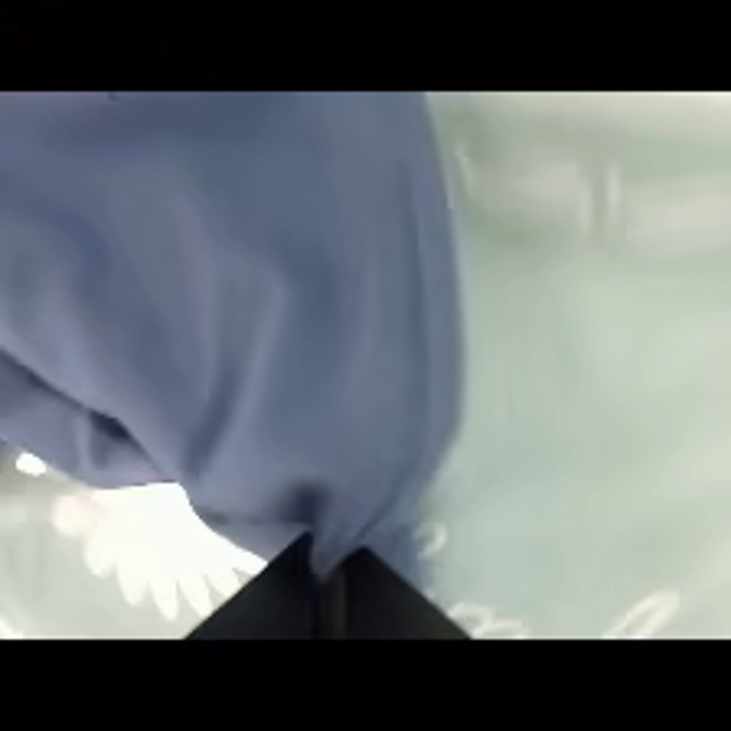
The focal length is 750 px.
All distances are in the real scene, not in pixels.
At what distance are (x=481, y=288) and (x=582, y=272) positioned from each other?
0.026 meters

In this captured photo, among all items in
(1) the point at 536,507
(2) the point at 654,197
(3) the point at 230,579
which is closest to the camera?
(2) the point at 654,197

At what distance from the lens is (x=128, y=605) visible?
31.0cm

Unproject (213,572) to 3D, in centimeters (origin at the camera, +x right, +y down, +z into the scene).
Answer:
(-3.9, 6.2, 28.0)

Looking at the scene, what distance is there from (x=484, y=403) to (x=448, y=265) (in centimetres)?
4.0

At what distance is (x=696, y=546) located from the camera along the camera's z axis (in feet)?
0.640

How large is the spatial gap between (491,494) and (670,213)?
0.294 feet

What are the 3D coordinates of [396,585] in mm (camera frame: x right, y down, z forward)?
(16, 37, 156)

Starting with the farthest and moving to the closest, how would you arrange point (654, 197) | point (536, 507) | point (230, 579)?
point (230, 579), point (536, 507), point (654, 197)

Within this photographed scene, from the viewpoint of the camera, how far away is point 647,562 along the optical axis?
0.203 metres

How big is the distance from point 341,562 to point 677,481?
0.090 m

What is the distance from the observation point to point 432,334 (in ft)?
0.676

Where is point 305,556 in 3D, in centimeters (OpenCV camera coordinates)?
(-0.3, 3.4, 17.3)

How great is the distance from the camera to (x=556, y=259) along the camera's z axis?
7.30 inches

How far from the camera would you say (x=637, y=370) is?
0.186 meters

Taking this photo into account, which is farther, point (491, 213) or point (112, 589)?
point (112, 589)

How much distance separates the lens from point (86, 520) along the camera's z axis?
307mm

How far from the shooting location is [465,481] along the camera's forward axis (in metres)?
0.221

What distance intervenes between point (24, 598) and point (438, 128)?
0.276m

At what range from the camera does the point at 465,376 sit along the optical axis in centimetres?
20.9

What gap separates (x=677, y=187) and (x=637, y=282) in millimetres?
23

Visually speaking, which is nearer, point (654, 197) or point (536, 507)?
point (654, 197)
